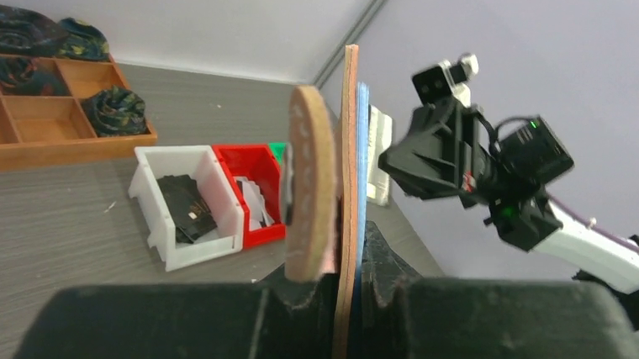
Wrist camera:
how long the white bin at (163, 161) in real life
Report lengths in m. Digits only.

0.187

Could you work out the distance between the thin whitish credit card at (381, 145) and the white bin at (163, 161)? Report lengths in m. Digits only.

0.403

So which is further, the thin whitish credit card at (381, 145) or the white bin at (163, 161)?

white bin

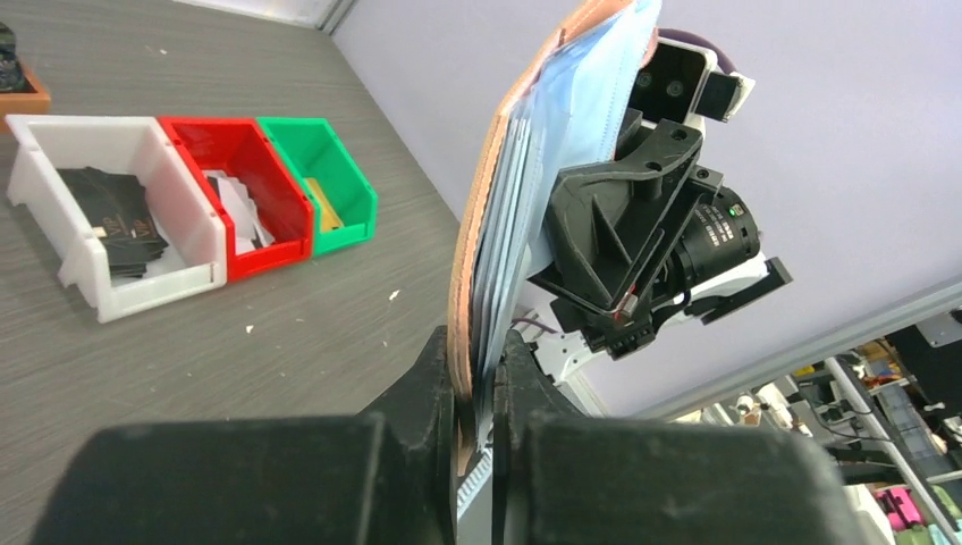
Could you work out the distance between the green bin at (309, 147) and the white bin at (115, 144)? Report lengths in m. Digits only.

0.254

So which is further, the green bin at (309, 147) or the white bin at (115, 144)?

green bin

